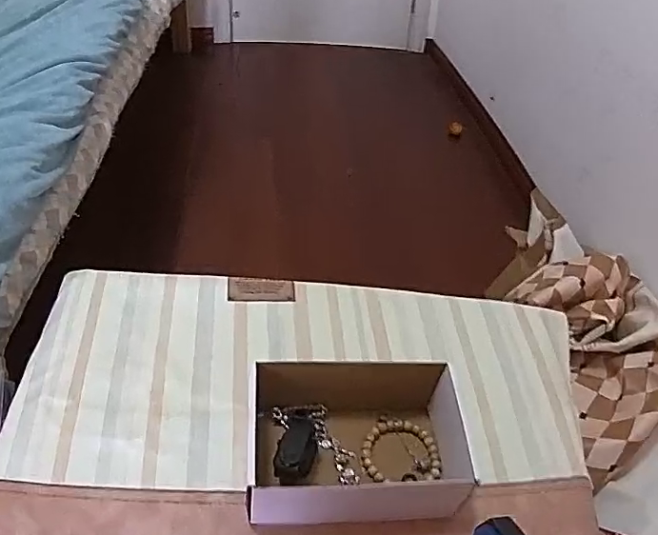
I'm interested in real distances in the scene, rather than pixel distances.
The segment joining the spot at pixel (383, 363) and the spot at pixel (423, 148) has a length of 1482 millimetres.
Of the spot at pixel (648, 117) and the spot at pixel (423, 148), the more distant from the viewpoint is the spot at pixel (423, 148).
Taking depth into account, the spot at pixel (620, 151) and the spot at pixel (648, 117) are 134 millimetres apart.
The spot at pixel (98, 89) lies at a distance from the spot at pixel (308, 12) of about 1691 millimetres.
